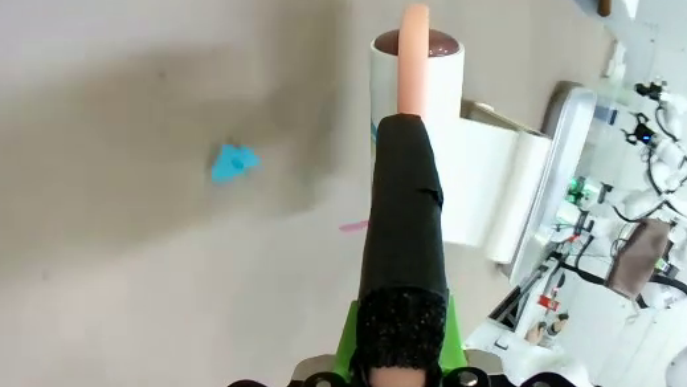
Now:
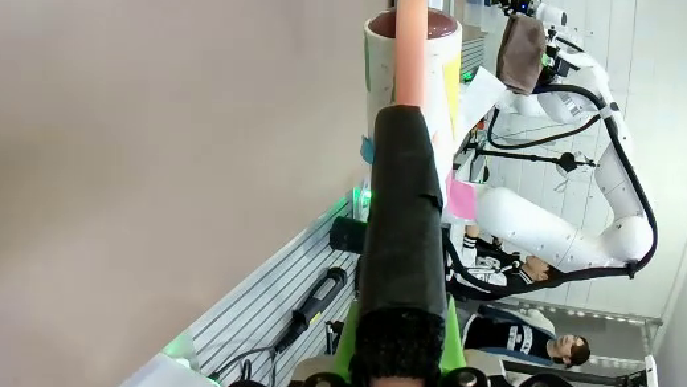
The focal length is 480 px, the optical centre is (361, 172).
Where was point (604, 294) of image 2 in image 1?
out of view
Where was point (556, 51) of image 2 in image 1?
[673, 244]
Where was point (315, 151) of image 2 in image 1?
hidden
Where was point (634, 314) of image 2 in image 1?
out of view
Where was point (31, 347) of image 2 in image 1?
out of view
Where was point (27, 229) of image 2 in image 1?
out of view
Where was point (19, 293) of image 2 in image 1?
out of view
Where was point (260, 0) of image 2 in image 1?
hidden
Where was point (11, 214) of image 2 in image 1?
out of view
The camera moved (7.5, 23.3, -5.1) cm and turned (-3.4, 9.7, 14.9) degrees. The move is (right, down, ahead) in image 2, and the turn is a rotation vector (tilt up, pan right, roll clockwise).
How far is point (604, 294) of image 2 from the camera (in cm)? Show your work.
Match in image 1: out of view, so can't triangulate
Depth ≈ 396.8 cm
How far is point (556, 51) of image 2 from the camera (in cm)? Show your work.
Match in image 1: (673, 244)
Lens distortion: too large to triangulate
Depth ≈ 106.4 cm
